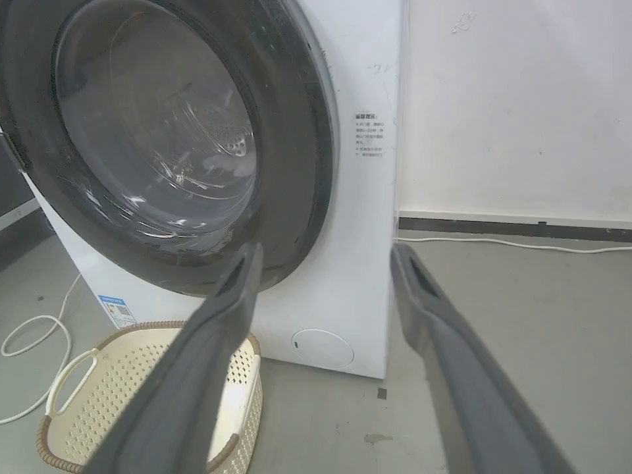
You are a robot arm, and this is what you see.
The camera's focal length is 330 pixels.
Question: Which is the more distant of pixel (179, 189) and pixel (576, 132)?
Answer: pixel (576, 132)

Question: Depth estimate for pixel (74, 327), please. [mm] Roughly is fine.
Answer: 804 millimetres

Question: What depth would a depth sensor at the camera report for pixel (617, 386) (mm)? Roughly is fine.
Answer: 552 millimetres

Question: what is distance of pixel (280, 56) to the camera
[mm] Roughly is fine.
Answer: 280 millimetres

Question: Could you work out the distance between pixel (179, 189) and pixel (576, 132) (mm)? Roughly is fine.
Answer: 890 millimetres

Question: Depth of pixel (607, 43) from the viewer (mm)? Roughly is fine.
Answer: 647 millimetres

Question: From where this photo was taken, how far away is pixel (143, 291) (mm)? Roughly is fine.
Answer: 620 millimetres

